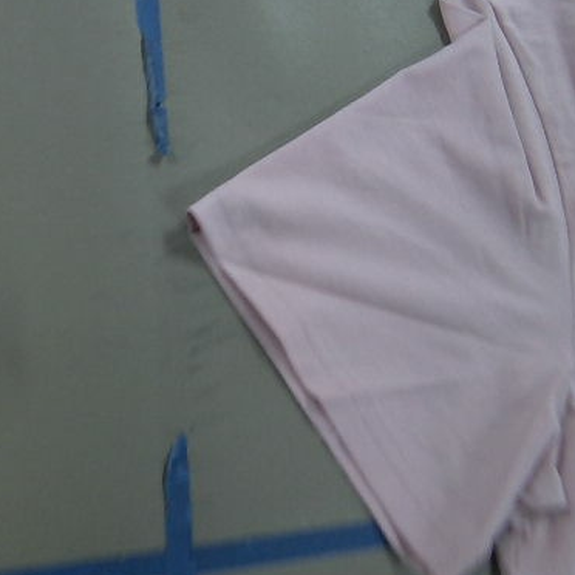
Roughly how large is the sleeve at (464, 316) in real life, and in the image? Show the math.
Physical size ≈ 16.7 cm
Edge pixels: (333, 117), (553, 451)
Size in pixels = √((553 - 333)² + (451 - 117)²) = 400 px
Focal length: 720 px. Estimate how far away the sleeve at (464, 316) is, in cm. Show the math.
Depth = focal length × physical size / size in pixels = 720 × 16.7 / 400 = 30.1 cm
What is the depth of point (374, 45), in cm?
32.4
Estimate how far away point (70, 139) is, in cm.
28.0
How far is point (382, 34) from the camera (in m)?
0.326
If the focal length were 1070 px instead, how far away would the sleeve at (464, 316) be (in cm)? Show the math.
Depth = focal length × physical size / size in pixels = 1070 × 16.7 / 400 = 44.7 cm
